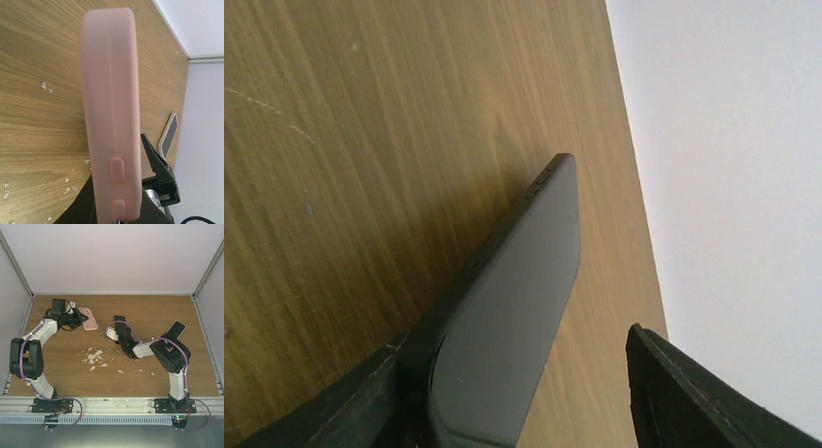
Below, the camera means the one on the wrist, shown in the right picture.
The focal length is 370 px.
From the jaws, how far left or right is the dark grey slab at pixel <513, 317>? I'd say 0.4 centimeters left.
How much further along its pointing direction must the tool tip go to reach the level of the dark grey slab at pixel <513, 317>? Looks like 2.5 centimeters.
